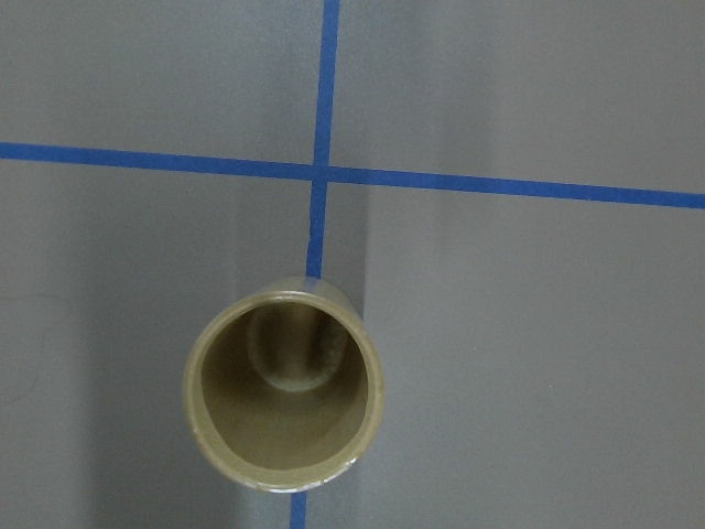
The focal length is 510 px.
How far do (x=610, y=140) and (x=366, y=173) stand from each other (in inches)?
6.56

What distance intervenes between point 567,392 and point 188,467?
0.843 feet

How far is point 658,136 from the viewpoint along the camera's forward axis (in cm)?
34.4

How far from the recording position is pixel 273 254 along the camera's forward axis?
0.329 m

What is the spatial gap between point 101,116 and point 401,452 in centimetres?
29.0

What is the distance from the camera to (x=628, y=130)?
342 millimetres

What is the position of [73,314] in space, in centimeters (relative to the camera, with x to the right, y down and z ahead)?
(-17.8, 3.3, 32.2)

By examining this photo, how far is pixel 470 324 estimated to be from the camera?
34.0 centimetres

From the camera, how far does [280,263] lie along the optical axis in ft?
1.082

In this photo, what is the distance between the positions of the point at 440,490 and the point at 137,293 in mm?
238

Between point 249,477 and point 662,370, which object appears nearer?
point 249,477

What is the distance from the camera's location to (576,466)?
13.72 inches

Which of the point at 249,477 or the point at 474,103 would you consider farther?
the point at 474,103

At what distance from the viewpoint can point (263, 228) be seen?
32.8 cm

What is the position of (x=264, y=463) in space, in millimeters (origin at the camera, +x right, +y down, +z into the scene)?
(-33, 74, 187)

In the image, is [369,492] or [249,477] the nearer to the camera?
[249,477]

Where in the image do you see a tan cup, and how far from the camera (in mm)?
(284, 380), 311 mm

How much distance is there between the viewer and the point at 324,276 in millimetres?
332
